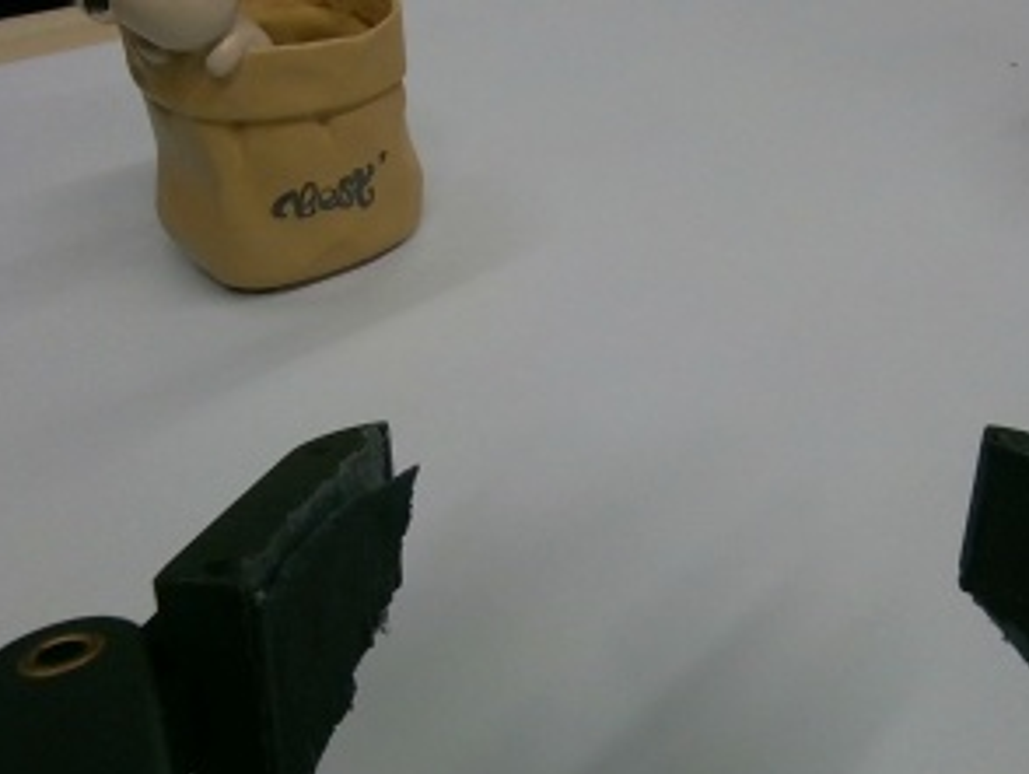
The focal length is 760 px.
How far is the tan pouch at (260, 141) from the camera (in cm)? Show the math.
True span: about 7.2 cm
Endpoints: (160, 154), (407, 123)
Apparent span = sqrt((407 - 160)^2 + (154 - 123)^2) = 249 px
Depth = focal length * true span / apparent span = 760 * 7.2 / 249 = 22.0 cm
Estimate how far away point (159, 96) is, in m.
0.206
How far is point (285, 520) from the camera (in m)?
0.073
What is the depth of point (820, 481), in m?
0.224
